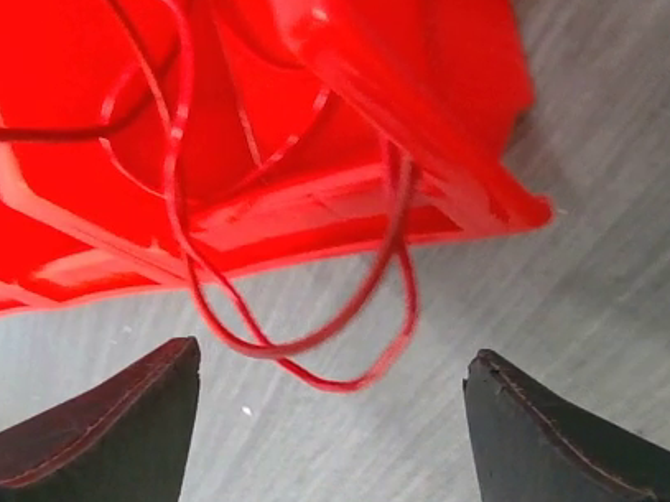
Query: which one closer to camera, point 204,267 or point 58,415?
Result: point 58,415
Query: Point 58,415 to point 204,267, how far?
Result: 0.088 metres
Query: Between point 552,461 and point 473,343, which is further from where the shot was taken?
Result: point 473,343
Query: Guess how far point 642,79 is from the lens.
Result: 0.134 metres
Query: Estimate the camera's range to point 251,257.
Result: 0.178 metres
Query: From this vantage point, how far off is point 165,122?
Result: 0.189 metres
